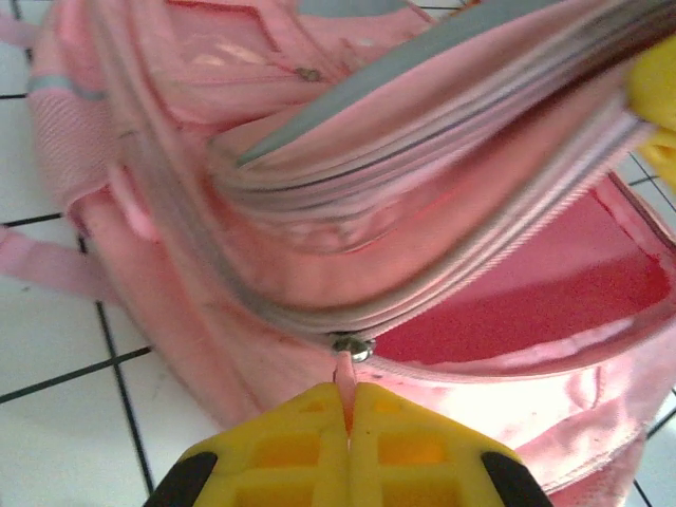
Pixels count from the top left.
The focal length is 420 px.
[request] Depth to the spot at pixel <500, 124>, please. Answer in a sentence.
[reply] The depth is 0.115 m.
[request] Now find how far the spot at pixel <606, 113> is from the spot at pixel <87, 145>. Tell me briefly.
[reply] About 0.257 m.
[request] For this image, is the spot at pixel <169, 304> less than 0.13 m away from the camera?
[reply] no
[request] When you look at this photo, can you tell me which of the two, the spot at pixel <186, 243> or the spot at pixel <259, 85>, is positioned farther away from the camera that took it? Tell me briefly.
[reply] Probably the spot at pixel <259, 85>.
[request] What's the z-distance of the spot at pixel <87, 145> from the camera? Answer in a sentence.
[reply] I'd say 0.243 m.
